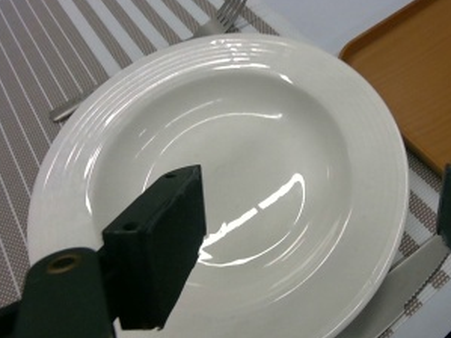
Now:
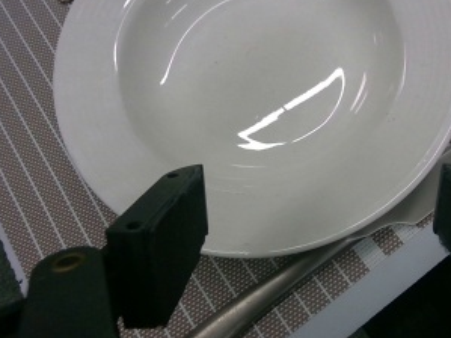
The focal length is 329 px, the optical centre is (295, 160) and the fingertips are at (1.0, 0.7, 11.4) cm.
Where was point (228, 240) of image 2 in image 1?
out of view
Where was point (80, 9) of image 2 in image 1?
[73, 126]
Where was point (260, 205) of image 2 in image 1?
[213, 329]
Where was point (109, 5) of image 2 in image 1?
[93, 130]
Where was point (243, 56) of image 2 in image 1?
[212, 172]
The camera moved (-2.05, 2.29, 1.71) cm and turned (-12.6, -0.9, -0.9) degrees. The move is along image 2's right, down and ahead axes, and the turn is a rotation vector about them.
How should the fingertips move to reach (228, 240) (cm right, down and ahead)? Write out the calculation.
In image 1: out of view, so can't triangulate
Depth ≈ 14.2 cm
Right of the camera = (x - centre x) · depth / focal length = (228 - 295) · 14.2 / 329 = -2.9 cm
Down from the camera = (y - centre y) · depth / focal length = (240 - 160) · 14.2 / 329 = 3.5 cm
From the fingertips = (right, down, depth) - fingertips = (-2.9, 3.5, 14.2) - (1.0, 0.7, 11.4) = (-3.9, 2.8, 2.8) cm
Between the fingers? no
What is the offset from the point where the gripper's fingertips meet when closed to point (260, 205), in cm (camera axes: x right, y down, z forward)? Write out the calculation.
In image 1: (213, 329)
Lens distortion: small
Corrected for the turn = (213, 329) rotated by (12.6, 0.9, 0.9) degrees = (223, 244)
Disparity in y = 244 - 205 = 39 px
Pixels from centre = 244 - 160 = 84 px
Depth = (focal length · move down - pixels from centre · move ahead) / disparity = (329 · 2.29 - 84 · 1.71) / 39 = (753.41 - 143.64) / 39 = 609.77 / 39 = 15.6 cm
Right of the camera = (x - centre x) · depth / focal length = (260 - 295) · 15.6 / 329 = -1.7 cm
Down from the camera = (y - centre y) · depth / focal length = (205 - 160) · 15.6 / 329 = 2.1 cm
From the fingertips = (right, down, depth) - fingertips = (-1.7, 2.1, 15.6) - (1.0, 0.7, 11.4) = (-2.7, 1.4, 4.2) cm
Between the fingers? no
